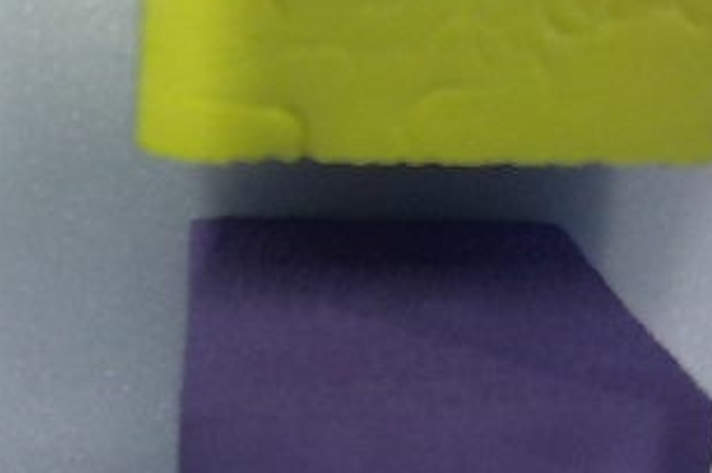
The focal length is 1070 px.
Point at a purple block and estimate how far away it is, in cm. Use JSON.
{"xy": [444, 467], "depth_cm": 12.1}
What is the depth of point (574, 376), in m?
0.126
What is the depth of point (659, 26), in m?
0.103
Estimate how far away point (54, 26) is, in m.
0.160
